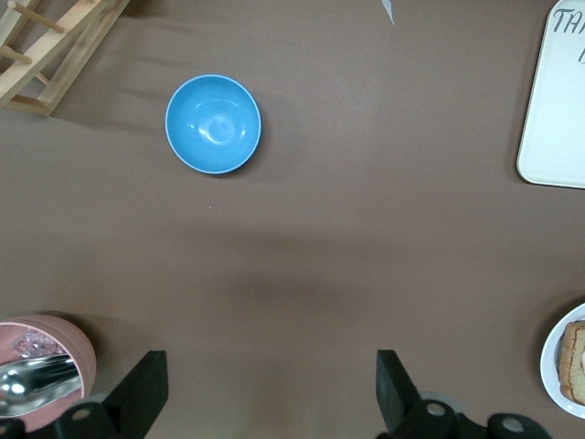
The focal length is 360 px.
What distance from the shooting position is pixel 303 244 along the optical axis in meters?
0.579

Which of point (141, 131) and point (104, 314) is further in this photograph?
point (104, 314)

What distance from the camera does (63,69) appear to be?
0.524 meters

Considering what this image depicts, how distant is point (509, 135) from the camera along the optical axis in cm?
54.0

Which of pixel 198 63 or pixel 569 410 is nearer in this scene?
pixel 198 63

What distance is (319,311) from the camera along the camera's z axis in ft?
1.964

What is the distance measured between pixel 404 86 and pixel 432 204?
187mm

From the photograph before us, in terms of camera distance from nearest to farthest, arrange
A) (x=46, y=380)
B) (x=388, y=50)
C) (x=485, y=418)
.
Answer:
(x=388, y=50) < (x=46, y=380) < (x=485, y=418)

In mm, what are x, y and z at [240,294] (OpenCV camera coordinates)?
(-92, 119, 597)

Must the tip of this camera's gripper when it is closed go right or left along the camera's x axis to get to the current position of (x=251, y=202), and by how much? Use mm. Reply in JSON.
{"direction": "left", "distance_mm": 60}

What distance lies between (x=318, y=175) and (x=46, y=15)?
476 mm

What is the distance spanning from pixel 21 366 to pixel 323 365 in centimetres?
49.8

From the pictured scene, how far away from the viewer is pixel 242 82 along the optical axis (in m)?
0.537

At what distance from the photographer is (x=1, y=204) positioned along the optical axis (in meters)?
0.580

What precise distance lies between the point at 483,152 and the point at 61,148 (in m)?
0.666

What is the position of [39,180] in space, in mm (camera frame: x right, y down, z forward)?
(-418, -70, 572)

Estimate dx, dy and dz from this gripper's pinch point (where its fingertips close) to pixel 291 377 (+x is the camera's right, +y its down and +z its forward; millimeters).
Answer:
(2, 209, 458)

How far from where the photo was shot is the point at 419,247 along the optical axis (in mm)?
575

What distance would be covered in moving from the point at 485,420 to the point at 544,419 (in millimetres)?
101

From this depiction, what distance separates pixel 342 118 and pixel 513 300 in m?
0.414

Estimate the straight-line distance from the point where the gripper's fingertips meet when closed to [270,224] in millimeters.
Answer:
416

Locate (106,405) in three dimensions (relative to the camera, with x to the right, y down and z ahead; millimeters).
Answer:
(-61, 59, 113)

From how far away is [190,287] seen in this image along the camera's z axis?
59.8 cm

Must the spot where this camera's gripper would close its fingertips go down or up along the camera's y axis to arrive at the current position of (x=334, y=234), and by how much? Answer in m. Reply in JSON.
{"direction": "up", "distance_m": 0.044}

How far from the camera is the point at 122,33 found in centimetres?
52.9

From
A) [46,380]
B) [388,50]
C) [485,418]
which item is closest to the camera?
[388,50]
